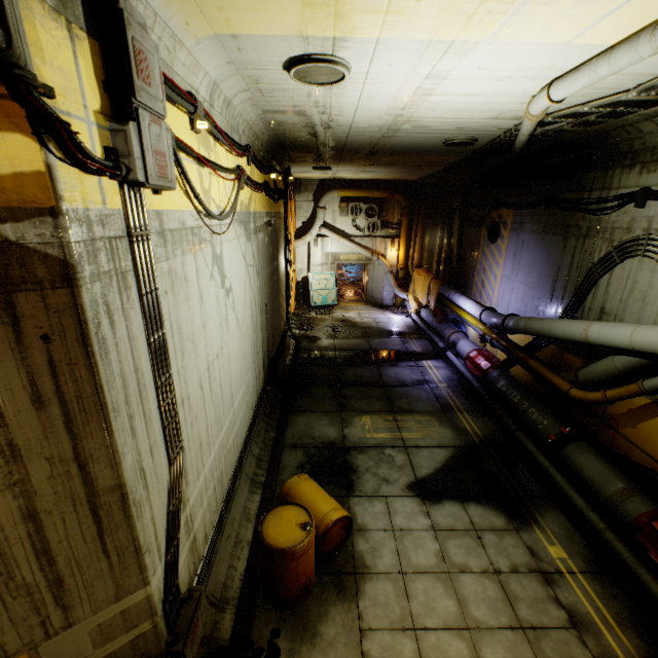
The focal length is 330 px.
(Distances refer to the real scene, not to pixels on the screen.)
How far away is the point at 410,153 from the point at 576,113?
536 centimetres

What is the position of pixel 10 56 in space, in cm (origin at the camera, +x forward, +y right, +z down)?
(151, -146, -125)

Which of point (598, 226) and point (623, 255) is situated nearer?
point (623, 255)

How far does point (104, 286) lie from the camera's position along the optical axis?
7.85 ft

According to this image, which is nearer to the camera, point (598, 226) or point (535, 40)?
point (535, 40)

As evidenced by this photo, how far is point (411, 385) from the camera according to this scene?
10992 mm

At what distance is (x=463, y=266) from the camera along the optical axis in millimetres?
15422

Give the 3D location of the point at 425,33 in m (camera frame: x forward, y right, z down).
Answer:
(3.43, 1.00, -3.08)

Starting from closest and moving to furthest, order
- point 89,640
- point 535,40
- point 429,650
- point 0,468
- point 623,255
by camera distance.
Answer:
point 0,468 → point 89,640 → point 535,40 → point 429,650 → point 623,255

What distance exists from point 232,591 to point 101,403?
4.20 metres

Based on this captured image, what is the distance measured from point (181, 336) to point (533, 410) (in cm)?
857

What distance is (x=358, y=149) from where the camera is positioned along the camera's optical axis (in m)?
9.74

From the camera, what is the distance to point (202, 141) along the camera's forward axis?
4.27 meters

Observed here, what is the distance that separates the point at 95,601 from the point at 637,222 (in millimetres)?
10427

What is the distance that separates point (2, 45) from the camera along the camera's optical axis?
145 centimetres

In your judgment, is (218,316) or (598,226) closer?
(218,316)

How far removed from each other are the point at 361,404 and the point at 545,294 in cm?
633

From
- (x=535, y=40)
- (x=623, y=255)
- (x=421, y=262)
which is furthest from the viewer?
(x=421, y=262)

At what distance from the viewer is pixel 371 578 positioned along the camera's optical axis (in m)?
5.14

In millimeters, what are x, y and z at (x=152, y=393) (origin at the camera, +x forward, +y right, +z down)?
(3094, -1658, 604)

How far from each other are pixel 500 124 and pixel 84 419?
848 cm

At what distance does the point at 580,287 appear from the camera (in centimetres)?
828

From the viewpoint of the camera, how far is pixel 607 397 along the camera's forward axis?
658cm
